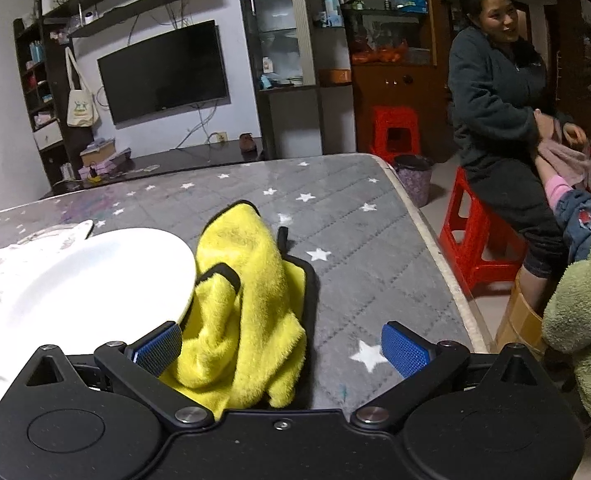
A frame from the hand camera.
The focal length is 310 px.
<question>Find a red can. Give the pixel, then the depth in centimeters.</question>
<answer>I can't tell, because I don't see any red can.</answer>
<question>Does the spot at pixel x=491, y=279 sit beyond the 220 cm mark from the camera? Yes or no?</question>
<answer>No.</answer>
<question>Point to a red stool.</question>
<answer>x=477, y=239</answer>
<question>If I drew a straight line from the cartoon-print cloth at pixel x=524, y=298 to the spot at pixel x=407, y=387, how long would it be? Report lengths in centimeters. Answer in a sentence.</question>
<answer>I can't spot any cartoon-print cloth.</answer>
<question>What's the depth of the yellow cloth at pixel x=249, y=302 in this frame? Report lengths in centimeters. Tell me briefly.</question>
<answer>Approximately 18.3 cm.</answer>
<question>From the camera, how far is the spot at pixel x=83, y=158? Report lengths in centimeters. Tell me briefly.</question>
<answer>203.4 cm from the camera.</answer>
